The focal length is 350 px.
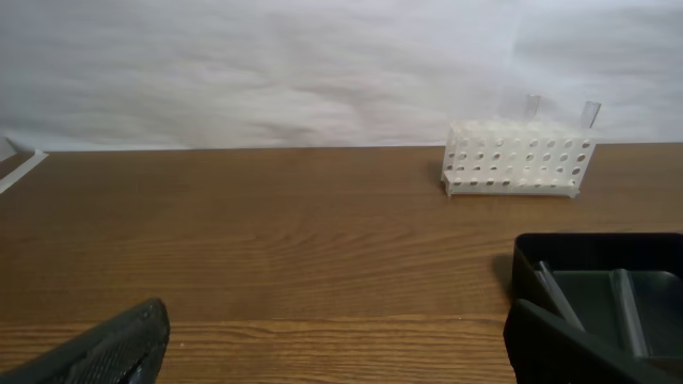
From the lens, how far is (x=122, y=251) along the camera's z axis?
1.274 feet

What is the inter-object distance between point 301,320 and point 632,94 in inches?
26.76

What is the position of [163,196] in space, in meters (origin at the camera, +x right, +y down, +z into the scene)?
(-0.244, 0.005, 0.490)

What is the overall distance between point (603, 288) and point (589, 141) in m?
0.202

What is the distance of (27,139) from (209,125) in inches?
13.47

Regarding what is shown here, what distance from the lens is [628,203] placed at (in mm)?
463

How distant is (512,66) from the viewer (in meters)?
0.568

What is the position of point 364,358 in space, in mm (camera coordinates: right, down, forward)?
(23, 131, 271)

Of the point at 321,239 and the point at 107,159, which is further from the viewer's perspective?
the point at 107,159

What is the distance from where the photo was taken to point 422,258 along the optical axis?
0.371 meters

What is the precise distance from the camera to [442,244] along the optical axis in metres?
0.391

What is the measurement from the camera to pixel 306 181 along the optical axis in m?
0.524

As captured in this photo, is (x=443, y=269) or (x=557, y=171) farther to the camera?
(x=557, y=171)

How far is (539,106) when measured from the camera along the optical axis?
602 mm

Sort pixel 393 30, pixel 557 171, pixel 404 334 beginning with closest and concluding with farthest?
pixel 404 334, pixel 557 171, pixel 393 30

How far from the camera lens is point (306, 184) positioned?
0.517m

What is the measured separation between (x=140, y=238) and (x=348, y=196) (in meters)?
0.266
